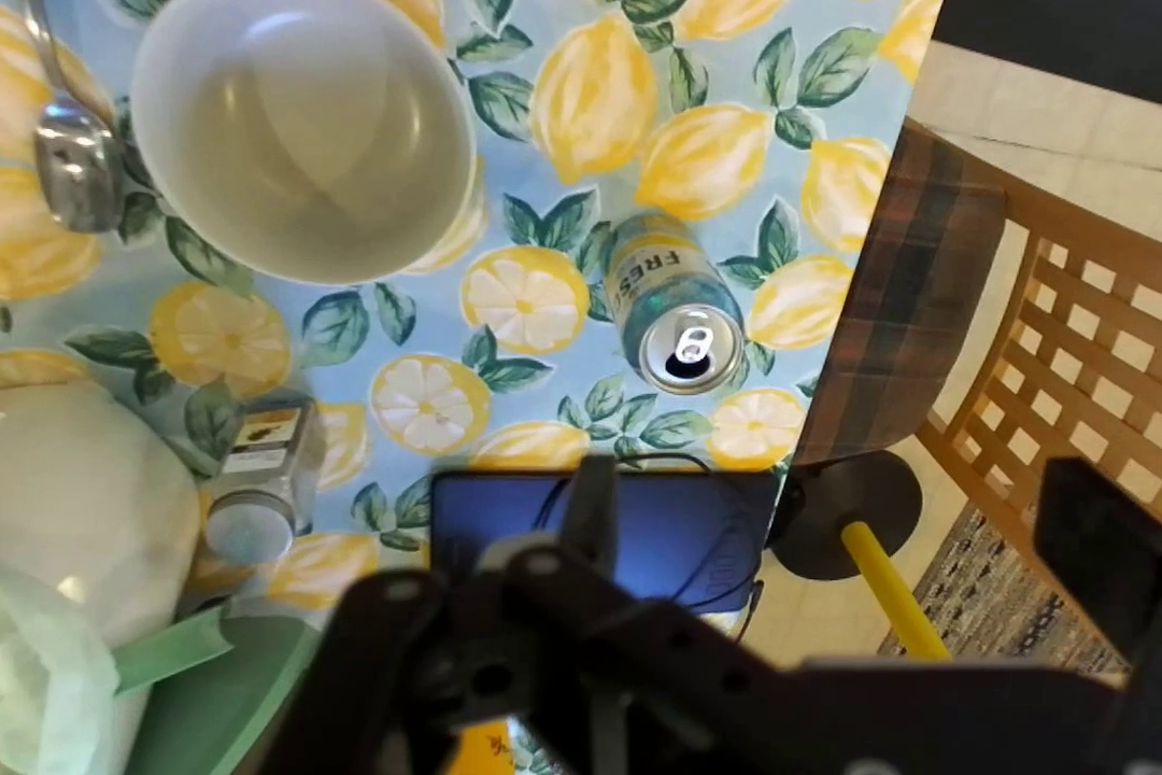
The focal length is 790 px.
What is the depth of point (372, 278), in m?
0.403
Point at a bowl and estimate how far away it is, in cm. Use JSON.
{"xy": [298, 100], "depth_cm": 40.4}
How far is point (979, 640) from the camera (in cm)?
206.5
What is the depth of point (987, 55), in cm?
128.7
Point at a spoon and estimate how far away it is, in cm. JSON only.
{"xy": [78, 154], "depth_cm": 38.6}
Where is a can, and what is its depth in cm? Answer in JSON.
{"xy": [670, 303], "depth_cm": 38.8}
